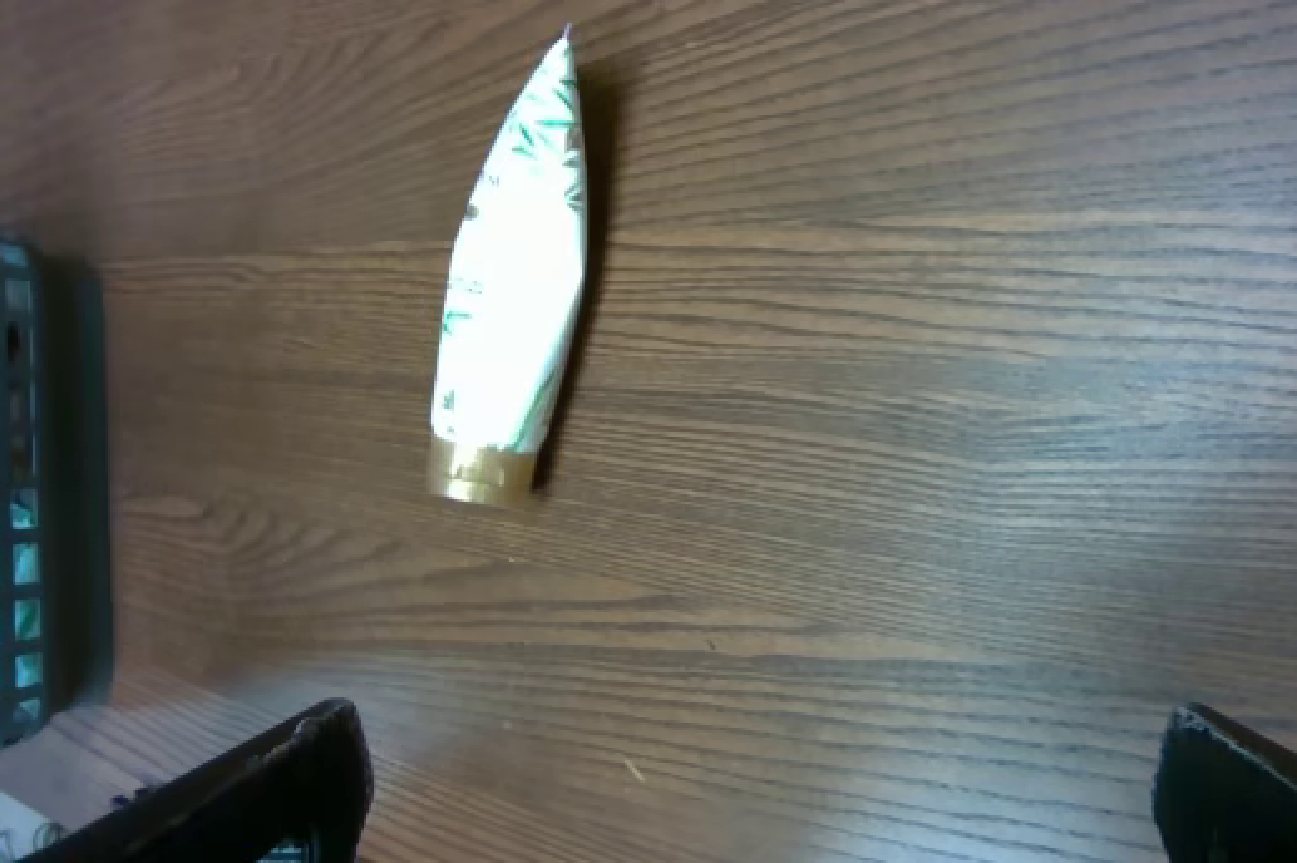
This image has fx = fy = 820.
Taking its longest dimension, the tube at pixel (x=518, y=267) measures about 8in.
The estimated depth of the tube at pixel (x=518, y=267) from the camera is 14in.
